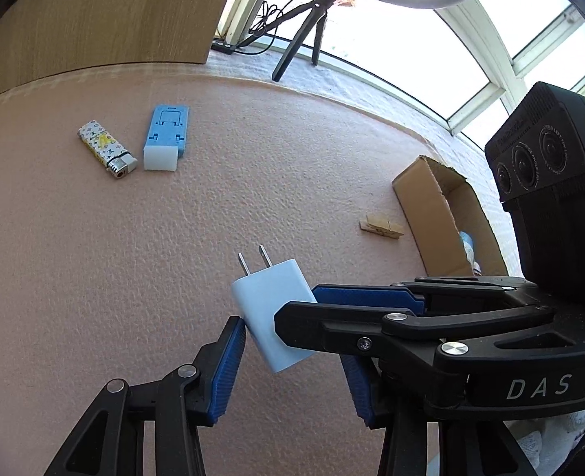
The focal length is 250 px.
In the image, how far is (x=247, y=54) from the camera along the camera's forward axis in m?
0.35

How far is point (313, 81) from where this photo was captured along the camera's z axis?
407 millimetres

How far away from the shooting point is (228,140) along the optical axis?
0.23 meters

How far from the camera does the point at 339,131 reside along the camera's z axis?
338 mm

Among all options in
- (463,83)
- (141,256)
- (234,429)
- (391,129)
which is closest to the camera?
(234,429)

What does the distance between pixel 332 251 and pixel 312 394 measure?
0.12m

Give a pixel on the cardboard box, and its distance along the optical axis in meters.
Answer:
[440,207], 0.257 meters

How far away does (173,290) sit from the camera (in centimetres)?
14.9

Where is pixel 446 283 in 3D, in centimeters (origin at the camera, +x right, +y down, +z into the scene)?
(8.5, 2.3, 11.8)

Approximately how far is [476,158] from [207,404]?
1334 millimetres

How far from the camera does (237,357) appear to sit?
0.10 metres

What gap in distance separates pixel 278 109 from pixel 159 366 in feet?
1.01

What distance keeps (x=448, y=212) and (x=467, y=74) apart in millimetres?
787

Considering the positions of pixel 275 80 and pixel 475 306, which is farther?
pixel 275 80

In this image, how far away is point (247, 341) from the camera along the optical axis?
0.510 ft

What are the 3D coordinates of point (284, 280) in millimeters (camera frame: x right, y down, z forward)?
(-4, 20, 117)

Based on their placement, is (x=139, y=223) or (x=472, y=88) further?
(x=472, y=88)

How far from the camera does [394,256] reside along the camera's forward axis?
26.2 cm

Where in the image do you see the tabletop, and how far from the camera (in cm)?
[249, 182], 21.9 cm
